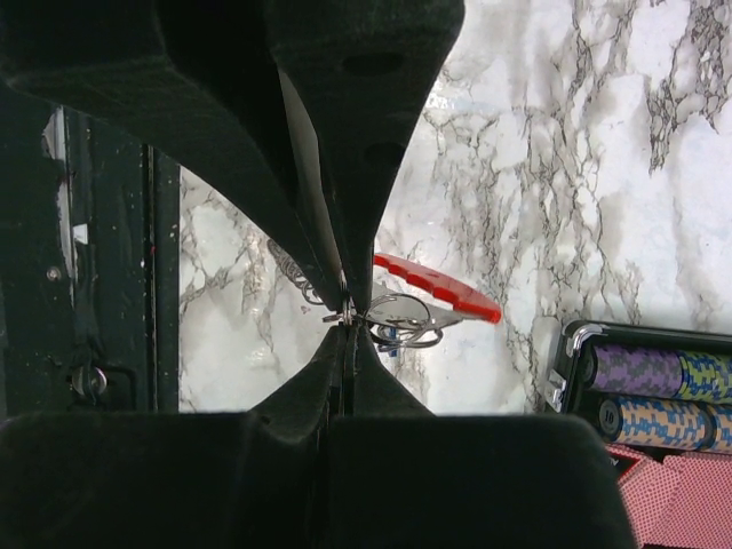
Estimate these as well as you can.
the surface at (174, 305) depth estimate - 15.1 inches.
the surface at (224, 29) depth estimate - 2.4 inches.
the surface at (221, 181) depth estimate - 3.4 inches.
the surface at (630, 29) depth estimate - 13.1 inches.
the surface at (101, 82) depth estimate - 2.0 inches.
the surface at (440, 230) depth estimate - 14.4 inches.
